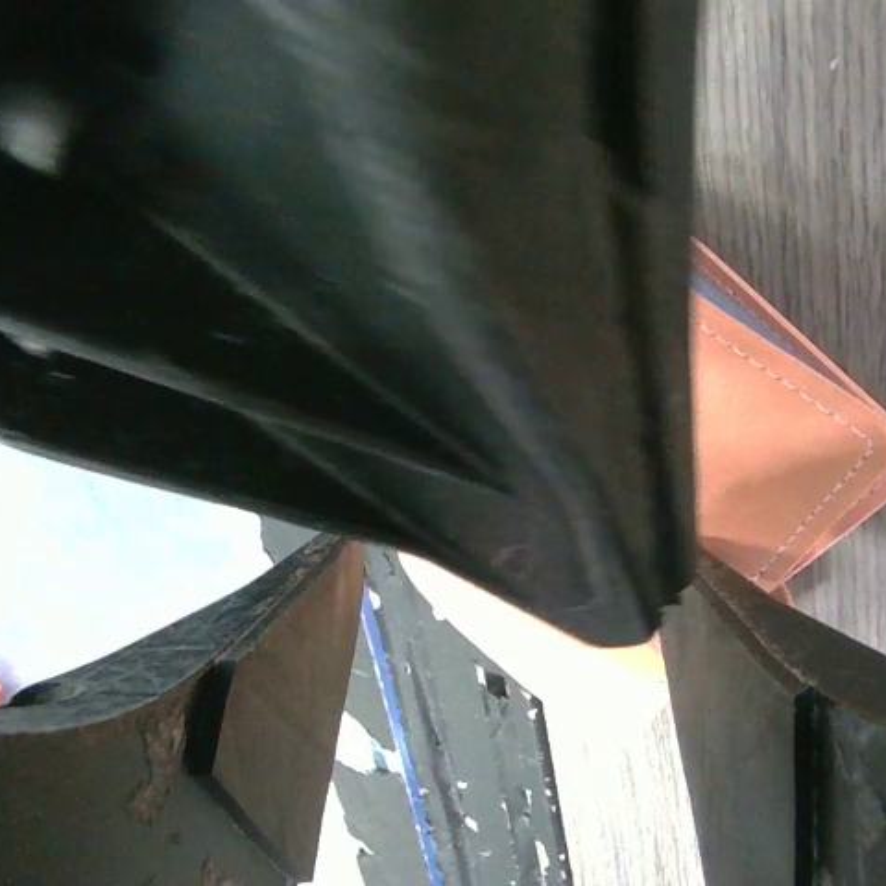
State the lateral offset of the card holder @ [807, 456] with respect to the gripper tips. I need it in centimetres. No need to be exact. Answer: 5 cm right to line up with the card holder @ [807, 456].
